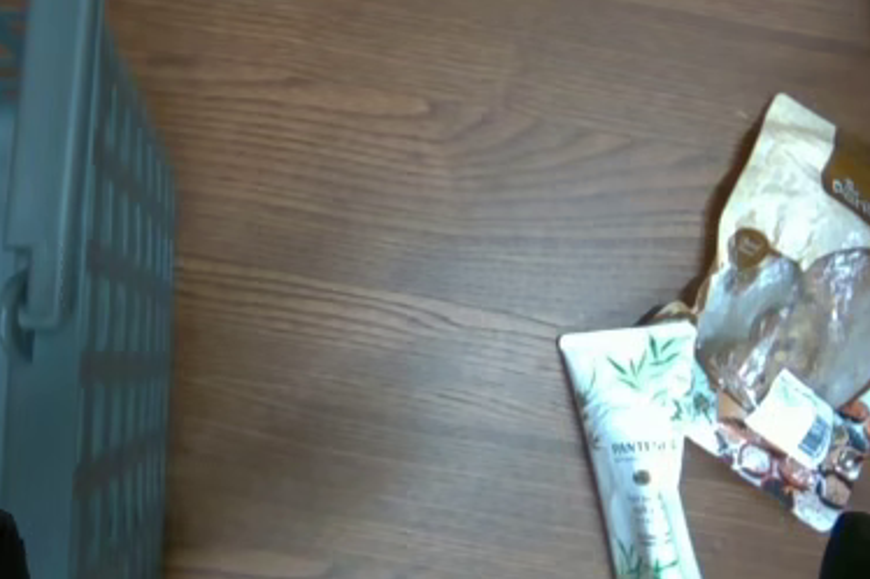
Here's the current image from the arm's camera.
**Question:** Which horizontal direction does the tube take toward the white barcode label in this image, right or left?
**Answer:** Right

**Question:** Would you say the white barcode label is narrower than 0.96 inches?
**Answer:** No

